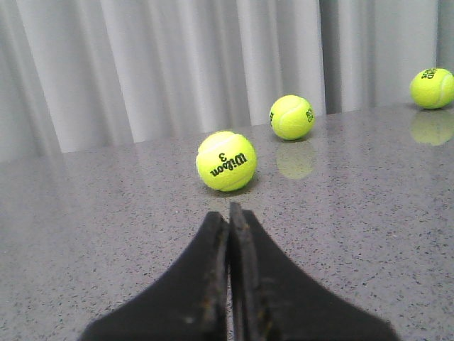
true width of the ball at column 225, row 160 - 6.6 centimeters
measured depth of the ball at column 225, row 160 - 36.5 centimeters
